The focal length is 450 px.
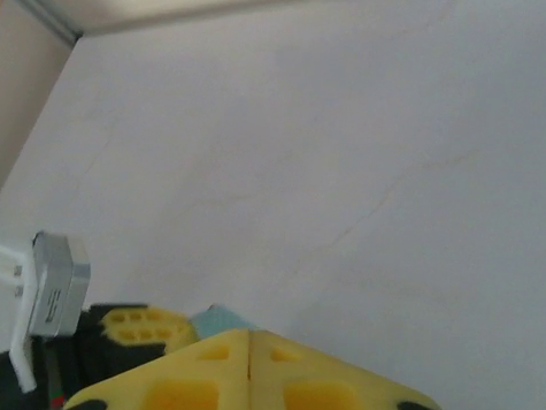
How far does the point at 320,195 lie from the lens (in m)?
0.468

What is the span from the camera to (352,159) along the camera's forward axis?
0.469 m

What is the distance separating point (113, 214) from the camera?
1.914 ft

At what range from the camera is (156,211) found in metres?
0.554

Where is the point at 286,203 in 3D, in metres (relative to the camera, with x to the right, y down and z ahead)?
(0.014, -0.002, 0.480)

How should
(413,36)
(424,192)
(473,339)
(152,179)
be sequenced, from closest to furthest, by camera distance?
(473,339), (424,192), (413,36), (152,179)

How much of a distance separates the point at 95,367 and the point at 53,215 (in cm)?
43.7

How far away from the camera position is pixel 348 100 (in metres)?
0.501

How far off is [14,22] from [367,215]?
0.730 metres

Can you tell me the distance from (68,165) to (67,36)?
33.4cm

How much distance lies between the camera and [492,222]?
389 millimetres

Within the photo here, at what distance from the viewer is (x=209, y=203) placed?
52.4cm

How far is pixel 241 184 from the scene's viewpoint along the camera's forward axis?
1.689 ft

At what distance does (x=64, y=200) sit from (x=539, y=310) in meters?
0.584

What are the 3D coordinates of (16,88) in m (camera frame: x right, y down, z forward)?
(-0.466, -0.212, 0.784)

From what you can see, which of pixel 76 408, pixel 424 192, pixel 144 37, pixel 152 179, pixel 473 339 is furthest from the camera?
pixel 144 37

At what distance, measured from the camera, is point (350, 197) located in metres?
0.453

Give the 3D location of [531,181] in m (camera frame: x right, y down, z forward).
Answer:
(0.216, -0.020, 0.389)

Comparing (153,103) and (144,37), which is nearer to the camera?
(153,103)

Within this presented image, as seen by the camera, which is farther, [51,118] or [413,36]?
[51,118]

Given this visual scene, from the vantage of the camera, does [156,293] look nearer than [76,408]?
No

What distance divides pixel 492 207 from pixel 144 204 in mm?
391

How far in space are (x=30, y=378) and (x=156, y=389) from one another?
0.722ft
